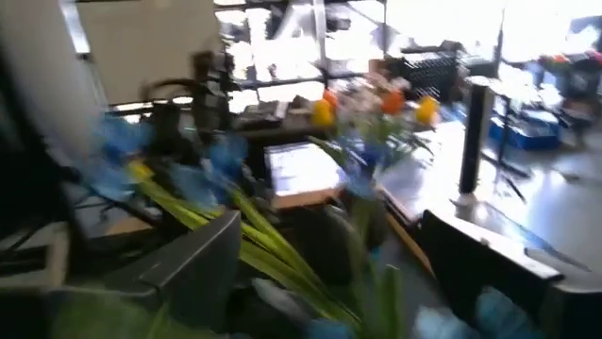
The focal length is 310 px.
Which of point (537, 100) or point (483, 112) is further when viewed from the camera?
point (537, 100)

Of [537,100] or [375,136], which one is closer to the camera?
[375,136]

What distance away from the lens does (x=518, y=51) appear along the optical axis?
3392 millimetres

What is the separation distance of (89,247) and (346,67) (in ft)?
9.969

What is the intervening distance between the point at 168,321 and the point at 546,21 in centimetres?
458.0

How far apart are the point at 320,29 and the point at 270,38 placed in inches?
20.32

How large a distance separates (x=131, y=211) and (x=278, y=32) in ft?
9.320

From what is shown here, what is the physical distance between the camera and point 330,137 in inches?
21.16

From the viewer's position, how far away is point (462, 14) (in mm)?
3219

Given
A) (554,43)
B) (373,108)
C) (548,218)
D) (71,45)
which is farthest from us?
(554,43)

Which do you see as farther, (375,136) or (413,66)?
(413,66)

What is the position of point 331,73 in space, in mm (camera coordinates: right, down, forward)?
(331, -1032, 3280)

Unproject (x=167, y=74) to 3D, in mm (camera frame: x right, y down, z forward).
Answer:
(-1333, -952, 3070)

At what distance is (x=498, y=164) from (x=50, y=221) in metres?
3.442

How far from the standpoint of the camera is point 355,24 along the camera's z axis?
3.123m

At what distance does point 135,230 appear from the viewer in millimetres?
774

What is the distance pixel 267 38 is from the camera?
3.127 metres

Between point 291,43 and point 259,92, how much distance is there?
59.1 centimetres

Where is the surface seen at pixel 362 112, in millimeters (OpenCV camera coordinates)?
(109, -99, 536)

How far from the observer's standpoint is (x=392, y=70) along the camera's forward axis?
2.296 meters

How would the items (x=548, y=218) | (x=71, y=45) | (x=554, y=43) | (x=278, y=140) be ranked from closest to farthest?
1. (x=278, y=140)
2. (x=548, y=218)
3. (x=71, y=45)
4. (x=554, y=43)

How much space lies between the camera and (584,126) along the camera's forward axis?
11.605ft

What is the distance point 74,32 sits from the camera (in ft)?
9.196
